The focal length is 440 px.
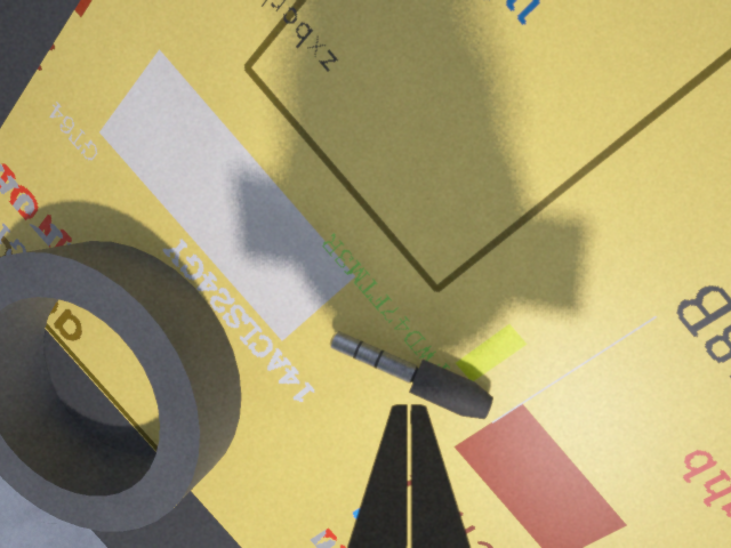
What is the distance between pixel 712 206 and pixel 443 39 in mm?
87

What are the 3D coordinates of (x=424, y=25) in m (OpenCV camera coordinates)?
(0.017, -0.070, 0.124)

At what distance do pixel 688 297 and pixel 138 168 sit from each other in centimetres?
18.2

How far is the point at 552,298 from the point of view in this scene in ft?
0.425

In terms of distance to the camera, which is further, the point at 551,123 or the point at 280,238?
the point at 280,238

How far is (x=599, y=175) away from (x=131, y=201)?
0.156m

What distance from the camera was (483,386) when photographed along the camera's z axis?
0.468ft

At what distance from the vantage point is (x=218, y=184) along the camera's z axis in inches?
6.11

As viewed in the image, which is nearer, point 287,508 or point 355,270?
point 355,270

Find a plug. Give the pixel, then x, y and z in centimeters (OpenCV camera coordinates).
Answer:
(424,379), at (1.8, 3.3, 13.6)

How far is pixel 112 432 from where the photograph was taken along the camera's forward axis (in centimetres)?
19.7

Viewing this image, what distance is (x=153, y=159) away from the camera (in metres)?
0.161

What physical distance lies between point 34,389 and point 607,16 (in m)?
0.243

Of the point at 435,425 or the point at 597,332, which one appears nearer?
the point at 597,332

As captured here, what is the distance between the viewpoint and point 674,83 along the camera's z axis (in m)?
0.108

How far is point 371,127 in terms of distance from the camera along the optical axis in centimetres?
13.5

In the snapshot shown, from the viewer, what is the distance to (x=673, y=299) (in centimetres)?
11.9

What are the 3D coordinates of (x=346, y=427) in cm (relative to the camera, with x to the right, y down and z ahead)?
(-0.6, 5.6, 16.2)
